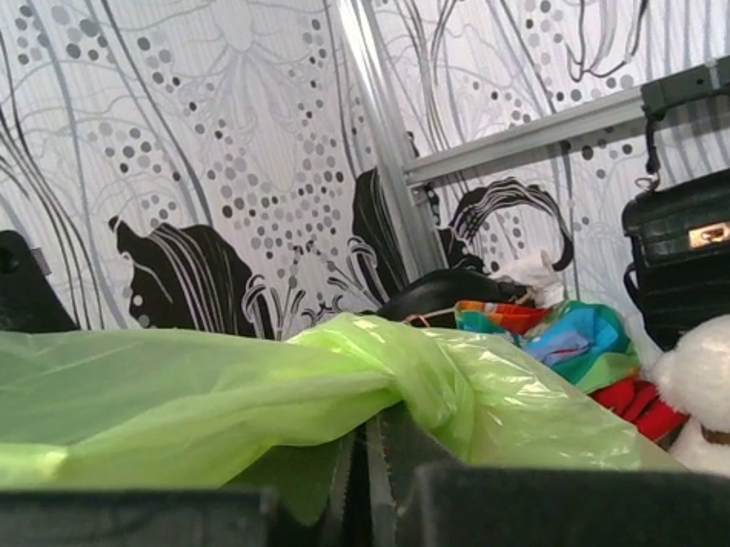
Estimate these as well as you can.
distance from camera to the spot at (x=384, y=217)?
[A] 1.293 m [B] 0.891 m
[B] 0.891 m
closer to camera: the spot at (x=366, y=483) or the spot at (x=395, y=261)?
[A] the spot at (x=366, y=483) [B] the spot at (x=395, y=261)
[A] the spot at (x=366, y=483)
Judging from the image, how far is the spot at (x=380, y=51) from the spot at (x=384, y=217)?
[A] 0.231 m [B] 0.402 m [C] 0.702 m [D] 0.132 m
[A] 0.231 m
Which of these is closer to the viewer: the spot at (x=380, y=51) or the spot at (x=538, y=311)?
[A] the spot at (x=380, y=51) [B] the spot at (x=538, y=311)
[B] the spot at (x=538, y=311)
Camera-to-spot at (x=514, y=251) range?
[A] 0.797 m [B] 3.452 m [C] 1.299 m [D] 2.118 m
[A] 0.797 m
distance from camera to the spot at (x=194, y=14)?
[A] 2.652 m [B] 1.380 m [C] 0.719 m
[C] 0.719 m
